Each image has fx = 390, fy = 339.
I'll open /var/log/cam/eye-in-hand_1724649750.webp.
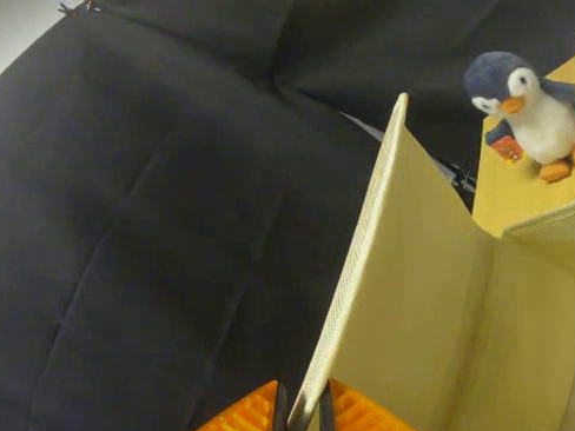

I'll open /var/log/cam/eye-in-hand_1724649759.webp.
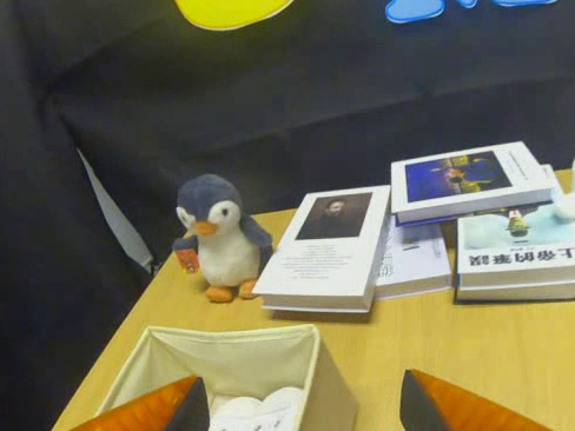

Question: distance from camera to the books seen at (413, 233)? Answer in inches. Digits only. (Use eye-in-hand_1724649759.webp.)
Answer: 22

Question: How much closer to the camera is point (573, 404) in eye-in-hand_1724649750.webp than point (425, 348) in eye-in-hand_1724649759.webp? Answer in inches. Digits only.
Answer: 6

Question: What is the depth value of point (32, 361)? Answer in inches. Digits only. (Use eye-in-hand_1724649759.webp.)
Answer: 31

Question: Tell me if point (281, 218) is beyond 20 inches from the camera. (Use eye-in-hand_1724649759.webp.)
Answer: Yep

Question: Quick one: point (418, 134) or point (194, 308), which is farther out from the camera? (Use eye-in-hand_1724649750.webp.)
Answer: point (418, 134)

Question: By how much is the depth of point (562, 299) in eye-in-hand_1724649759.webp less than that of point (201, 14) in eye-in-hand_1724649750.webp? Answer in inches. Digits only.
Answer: 21

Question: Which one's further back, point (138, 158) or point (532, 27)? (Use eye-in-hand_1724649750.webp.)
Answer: point (138, 158)

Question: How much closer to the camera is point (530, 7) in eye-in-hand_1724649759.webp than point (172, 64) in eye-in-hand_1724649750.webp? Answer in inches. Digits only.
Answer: 18

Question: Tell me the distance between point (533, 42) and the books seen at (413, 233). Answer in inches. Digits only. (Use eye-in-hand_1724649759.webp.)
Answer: 19

